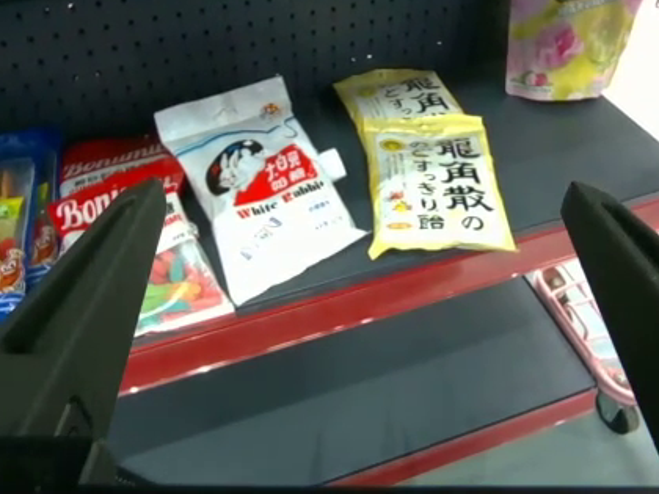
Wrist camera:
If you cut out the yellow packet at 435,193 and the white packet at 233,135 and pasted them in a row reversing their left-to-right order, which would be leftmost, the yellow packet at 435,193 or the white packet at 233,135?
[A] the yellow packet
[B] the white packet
A
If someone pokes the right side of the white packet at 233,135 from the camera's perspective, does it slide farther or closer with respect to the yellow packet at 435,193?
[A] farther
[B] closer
A
